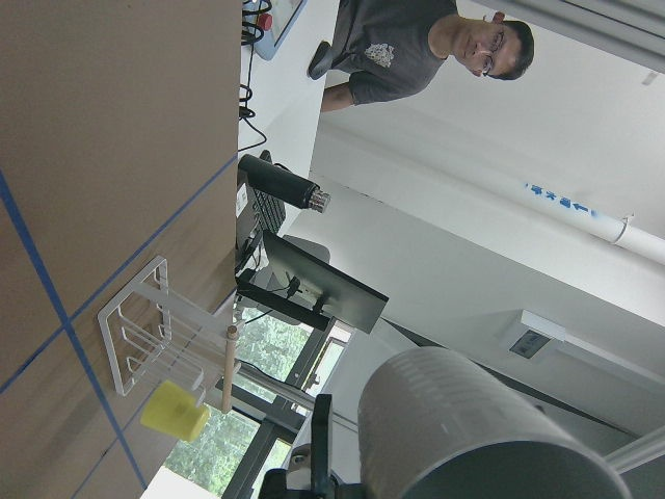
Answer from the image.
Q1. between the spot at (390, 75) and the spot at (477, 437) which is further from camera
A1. spot at (390, 75)

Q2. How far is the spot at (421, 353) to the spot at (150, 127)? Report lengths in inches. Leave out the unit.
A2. 19.3

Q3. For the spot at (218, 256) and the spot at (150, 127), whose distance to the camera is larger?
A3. spot at (218, 256)

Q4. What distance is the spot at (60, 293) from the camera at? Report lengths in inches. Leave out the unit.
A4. 21.8

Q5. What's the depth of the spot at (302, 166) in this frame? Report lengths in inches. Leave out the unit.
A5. 64.6

